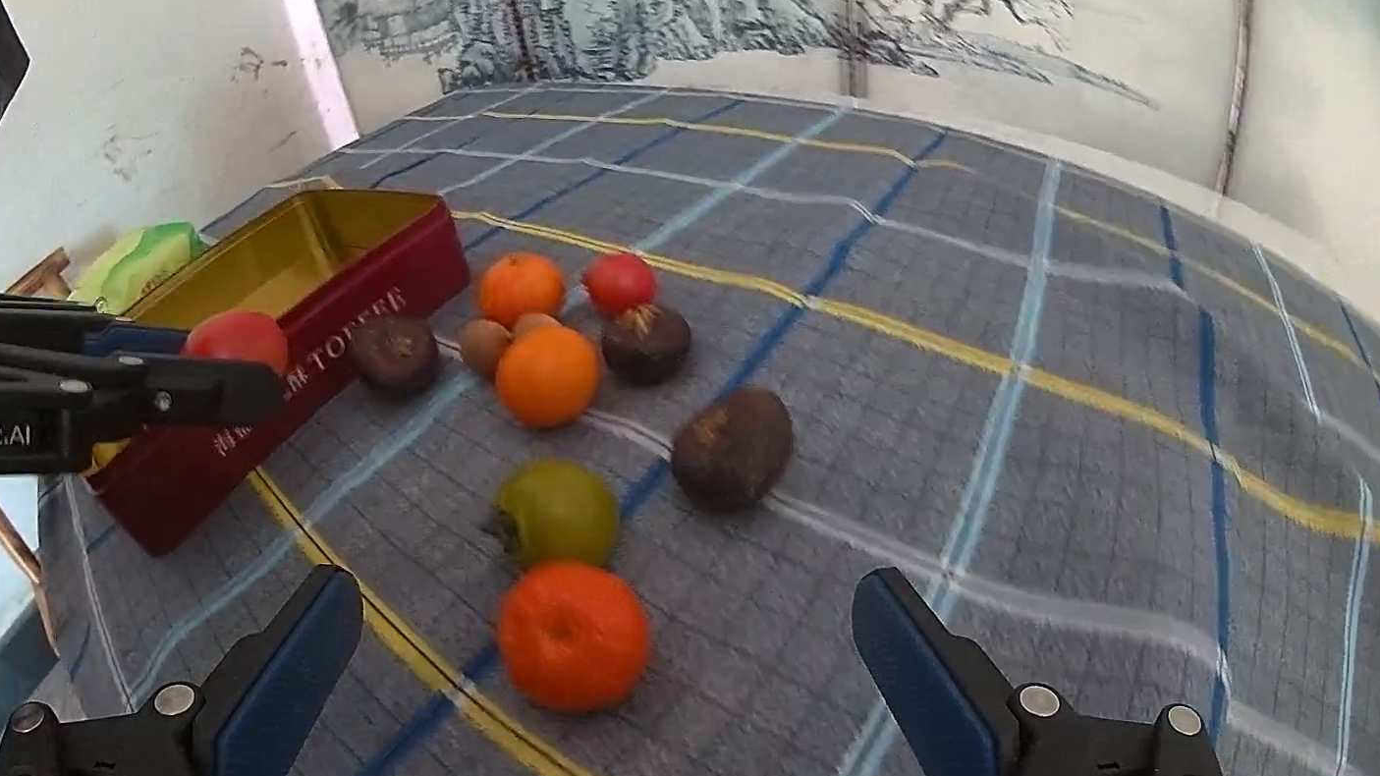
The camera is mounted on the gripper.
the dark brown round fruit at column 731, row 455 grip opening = 4.1 cm
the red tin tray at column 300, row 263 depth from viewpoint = 40.9 cm
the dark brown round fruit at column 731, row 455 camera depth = 18.0 cm
